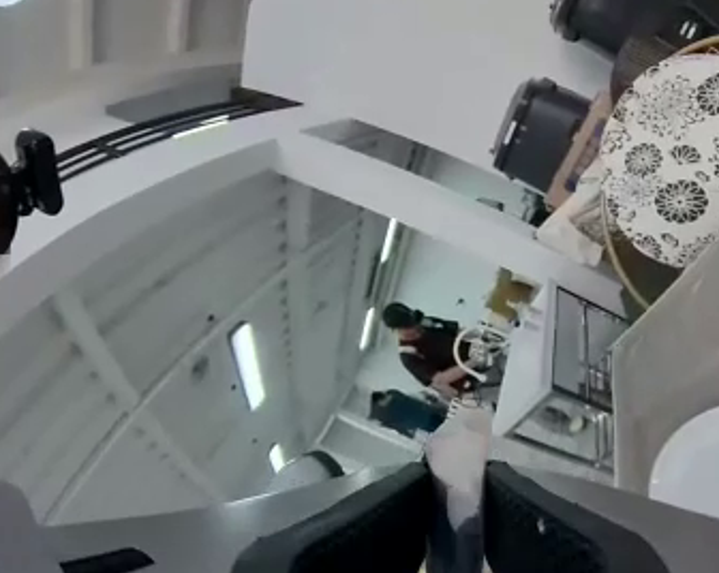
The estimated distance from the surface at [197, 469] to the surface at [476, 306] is 4.74 meters.
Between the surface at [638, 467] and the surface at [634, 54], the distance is 1.61 meters.
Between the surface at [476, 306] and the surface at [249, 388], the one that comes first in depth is the surface at [249, 388].
